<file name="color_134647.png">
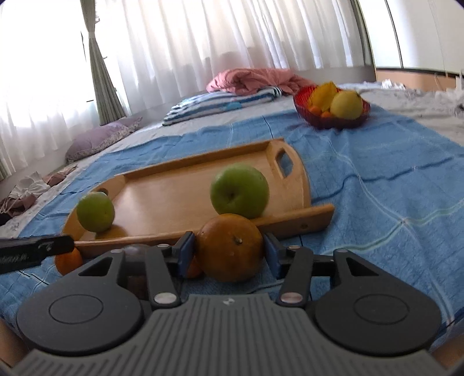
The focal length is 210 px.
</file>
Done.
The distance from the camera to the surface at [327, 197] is 24 centimeters.
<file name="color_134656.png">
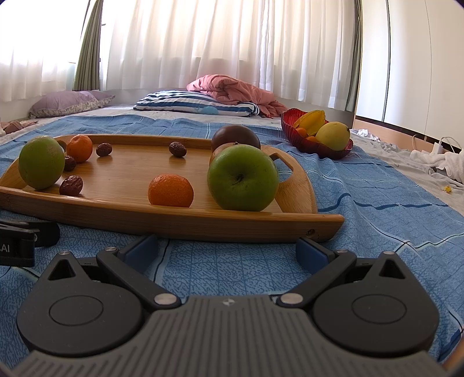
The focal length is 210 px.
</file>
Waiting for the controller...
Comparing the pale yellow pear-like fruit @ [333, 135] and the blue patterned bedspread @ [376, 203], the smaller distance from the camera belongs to the blue patterned bedspread.
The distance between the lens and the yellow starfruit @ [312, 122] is 54 centimeters.
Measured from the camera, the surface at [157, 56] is 147 centimeters away.
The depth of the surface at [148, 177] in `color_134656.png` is 24 centimeters.
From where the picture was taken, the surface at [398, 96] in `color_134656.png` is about 99 centimeters away.
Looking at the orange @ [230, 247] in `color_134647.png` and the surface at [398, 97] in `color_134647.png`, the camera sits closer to the orange @ [230, 247] in `color_134647.png`.
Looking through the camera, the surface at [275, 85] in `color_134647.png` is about 121 centimeters away.
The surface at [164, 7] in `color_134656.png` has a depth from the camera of 127 centimeters.
